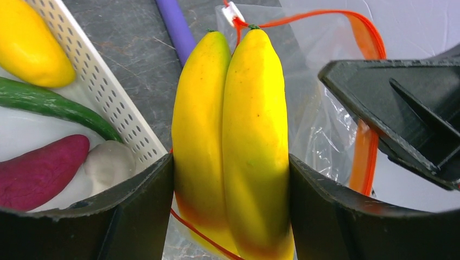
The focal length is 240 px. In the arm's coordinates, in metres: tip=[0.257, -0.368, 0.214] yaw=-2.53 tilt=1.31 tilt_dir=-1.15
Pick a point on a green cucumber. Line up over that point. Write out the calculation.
Green cucumber: pixel (24, 97)
Where the gripper would land: (230, 159)
Error right in the picture ≈ -0.135 m
Error up in the picture ≈ 0.080 m
Picture right, in the arm's axes = (cos(yaw), sin(yaw)) = (cos(-2.53), sin(-2.53)) = (-0.819, -0.574)
Picture up, in the arm's axes = (-sin(yaw), cos(yaw)) = (0.574, -0.819)
Move = error right * picture right + error up * picture up = -0.135 * (-0.819, -0.574) + 0.080 * (0.574, -0.819) = (0.156, 0.012) m
Target = tip + move = (0.257, -0.368) + (0.156, 0.012) = (0.413, -0.356) m
Distance to move = sqrt(0.156^2 + 0.012^2) = 0.156 m
Already lined up (within 0.02 m)? 0.156 >= 0.02, so no
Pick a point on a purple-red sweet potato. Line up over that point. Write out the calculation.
Purple-red sweet potato: pixel (37, 173)
Where the gripper would land: (230, 159)
Error right in the picture ≈ -0.106 m
Error up in the picture ≈ 0.004 m
Picture right, in the arm's axes = (cos(yaw), sin(yaw)) = (cos(-2.53), sin(-2.53)) = (-0.819, -0.574)
Picture up, in the arm's axes = (-sin(yaw), cos(yaw)) = (0.574, -0.819)
Move = error right * picture right + error up * picture up = -0.106 * (-0.819, -0.574) + 0.004 * (0.574, -0.819) = (0.089, 0.058) m
Target = tip + move = (0.257, -0.368) + (0.089, 0.058) = (0.346, -0.310) m
Distance to move = sqrt(0.089^2 + 0.058^2) = 0.106 m
Already lined up (within 0.02 m)? 0.106 >= 0.02, so no
